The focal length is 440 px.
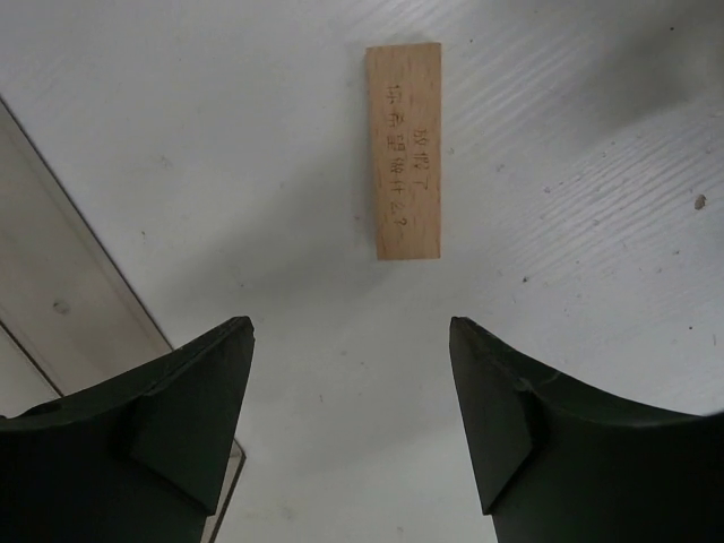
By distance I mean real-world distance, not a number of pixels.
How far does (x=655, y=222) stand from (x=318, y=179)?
0.437 ft

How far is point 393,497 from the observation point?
240 millimetres

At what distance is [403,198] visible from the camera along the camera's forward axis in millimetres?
163

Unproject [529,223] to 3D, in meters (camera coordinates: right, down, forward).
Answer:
(0.065, -0.022, 0.175)

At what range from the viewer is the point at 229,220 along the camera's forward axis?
7.20 inches

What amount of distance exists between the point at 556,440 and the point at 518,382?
0.02 m

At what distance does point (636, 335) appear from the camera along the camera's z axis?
0.630ft

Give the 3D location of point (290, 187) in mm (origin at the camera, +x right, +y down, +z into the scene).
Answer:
(-30, -36, 176)

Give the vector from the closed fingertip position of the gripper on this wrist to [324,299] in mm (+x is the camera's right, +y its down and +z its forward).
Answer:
(-12, -7, 45)

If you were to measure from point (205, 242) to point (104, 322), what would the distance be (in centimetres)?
6.8

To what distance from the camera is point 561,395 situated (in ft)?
0.26

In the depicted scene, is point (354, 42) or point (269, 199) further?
point (269, 199)

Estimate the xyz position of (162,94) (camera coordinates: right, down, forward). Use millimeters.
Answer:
(-76, -69, 164)

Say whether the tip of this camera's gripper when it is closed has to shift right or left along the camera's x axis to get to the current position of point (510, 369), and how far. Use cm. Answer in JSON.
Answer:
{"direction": "right", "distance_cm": 3.7}

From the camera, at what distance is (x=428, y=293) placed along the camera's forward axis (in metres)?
0.19

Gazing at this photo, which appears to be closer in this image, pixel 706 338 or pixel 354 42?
pixel 354 42

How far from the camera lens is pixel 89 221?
7.35 inches

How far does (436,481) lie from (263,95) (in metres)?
0.20

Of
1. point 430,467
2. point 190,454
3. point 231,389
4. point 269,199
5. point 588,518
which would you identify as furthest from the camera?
point 430,467

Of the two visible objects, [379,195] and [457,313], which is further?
[457,313]

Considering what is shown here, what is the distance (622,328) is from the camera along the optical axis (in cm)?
19.1

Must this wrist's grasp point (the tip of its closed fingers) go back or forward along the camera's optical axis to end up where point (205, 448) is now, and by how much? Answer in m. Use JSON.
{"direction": "back", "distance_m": 0.040}

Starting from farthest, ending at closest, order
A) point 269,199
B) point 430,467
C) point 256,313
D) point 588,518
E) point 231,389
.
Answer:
point 430,467 → point 256,313 → point 269,199 → point 231,389 → point 588,518

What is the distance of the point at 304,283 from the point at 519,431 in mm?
125

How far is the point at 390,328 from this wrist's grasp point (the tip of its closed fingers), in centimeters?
5.2

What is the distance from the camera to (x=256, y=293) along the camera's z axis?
195mm

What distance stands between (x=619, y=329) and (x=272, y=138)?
0.17 m
